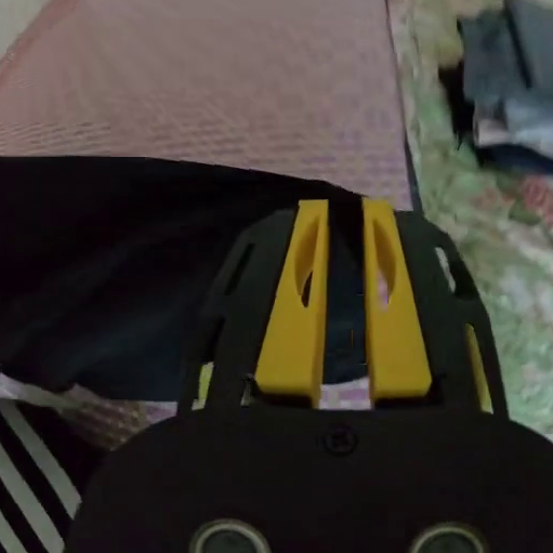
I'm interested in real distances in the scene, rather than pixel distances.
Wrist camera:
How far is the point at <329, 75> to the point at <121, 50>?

58.6 cm

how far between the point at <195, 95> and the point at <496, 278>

58.1 cm

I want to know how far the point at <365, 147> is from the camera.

41.0 cm

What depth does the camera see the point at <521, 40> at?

19.5 cm

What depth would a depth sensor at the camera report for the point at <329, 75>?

45.4 cm

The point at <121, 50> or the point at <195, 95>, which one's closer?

the point at <195, 95>

